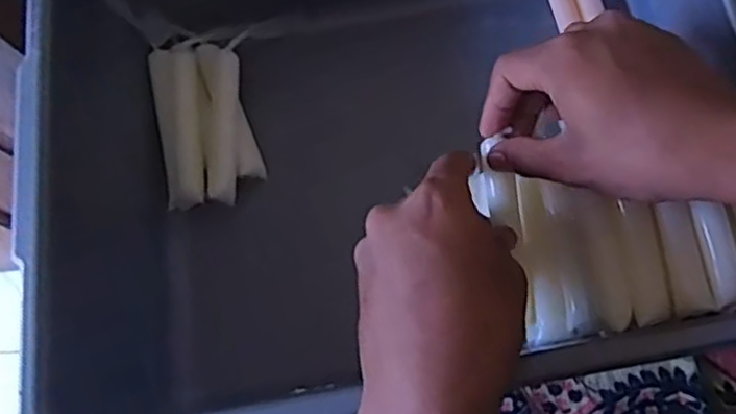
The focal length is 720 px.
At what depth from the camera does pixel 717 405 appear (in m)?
0.410

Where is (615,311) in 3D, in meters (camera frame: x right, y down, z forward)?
(0.120, 0.050, 0.340)

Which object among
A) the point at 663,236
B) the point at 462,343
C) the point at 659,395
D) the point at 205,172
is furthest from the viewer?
the point at 205,172

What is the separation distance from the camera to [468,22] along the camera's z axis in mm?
498

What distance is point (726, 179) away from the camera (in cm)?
28.8

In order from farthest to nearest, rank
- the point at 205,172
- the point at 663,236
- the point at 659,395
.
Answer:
the point at 205,172
the point at 659,395
the point at 663,236

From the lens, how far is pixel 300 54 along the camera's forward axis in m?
0.498

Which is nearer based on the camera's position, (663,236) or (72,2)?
(663,236)

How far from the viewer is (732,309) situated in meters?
0.324

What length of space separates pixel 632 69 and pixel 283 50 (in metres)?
0.262

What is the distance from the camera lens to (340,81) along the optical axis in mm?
501

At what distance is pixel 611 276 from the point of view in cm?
34.7

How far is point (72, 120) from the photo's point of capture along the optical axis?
0.417 metres

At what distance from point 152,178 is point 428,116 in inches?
7.29

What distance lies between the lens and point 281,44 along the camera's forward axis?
498 mm

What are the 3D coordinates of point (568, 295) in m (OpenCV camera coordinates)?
(0.109, 0.048, 0.383)

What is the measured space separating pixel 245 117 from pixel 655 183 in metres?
0.287

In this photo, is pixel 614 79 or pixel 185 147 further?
pixel 185 147

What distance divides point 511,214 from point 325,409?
0.142 m

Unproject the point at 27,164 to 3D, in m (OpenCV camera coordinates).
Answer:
(-0.168, -0.023, 0.391)

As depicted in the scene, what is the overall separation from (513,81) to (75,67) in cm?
24.7

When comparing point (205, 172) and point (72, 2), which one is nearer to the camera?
point (72, 2)

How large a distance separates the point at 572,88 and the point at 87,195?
0.868 ft
